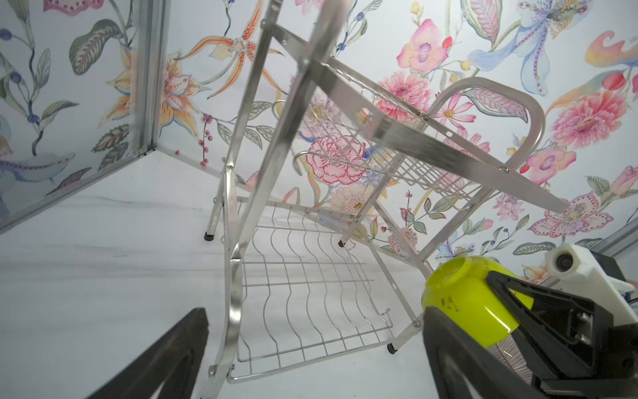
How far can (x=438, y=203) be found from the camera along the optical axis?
617 mm

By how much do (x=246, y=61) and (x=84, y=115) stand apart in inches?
11.99

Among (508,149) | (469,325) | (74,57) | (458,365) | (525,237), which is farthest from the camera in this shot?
(525,237)

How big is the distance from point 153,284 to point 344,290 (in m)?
0.33

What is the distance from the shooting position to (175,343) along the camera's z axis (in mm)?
74

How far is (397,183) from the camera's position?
1.955ft

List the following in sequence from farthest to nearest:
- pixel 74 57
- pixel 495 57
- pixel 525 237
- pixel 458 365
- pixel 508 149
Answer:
pixel 525 237 → pixel 508 149 → pixel 495 57 → pixel 74 57 → pixel 458 365

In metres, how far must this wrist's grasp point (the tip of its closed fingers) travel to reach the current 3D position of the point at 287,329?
0.30

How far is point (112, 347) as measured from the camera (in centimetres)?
24.8

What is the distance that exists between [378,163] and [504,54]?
313 mm

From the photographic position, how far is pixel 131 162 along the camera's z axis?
46.2 cm

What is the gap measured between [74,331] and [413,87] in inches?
25.20

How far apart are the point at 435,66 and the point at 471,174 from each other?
16.82 inches

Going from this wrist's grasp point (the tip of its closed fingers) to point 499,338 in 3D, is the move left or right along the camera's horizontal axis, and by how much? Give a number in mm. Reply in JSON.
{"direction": "right", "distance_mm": 165}

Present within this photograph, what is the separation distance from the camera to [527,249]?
0.66 meters

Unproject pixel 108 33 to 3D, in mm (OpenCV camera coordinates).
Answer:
(-350, -252, 376)

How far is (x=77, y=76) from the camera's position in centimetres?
35.7

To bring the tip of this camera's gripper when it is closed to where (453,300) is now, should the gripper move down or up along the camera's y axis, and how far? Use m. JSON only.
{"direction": "down", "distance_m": 0.050}

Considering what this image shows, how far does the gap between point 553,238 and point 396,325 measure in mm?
555

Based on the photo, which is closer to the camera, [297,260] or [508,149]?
[297,260]

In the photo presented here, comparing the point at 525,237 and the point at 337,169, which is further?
the point at 525,237

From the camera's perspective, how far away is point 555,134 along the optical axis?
50.8 centimetres

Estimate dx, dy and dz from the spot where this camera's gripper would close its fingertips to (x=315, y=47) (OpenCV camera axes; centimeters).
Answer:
(0.1, -13.1, 3.7)

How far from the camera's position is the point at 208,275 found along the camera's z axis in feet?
1.17

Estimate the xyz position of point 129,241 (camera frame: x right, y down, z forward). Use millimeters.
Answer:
(-285, 68, 341)

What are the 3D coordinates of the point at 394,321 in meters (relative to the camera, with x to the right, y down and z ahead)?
(0.161, 0.244, 0.460)

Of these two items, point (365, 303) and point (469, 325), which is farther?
point (365, 303)
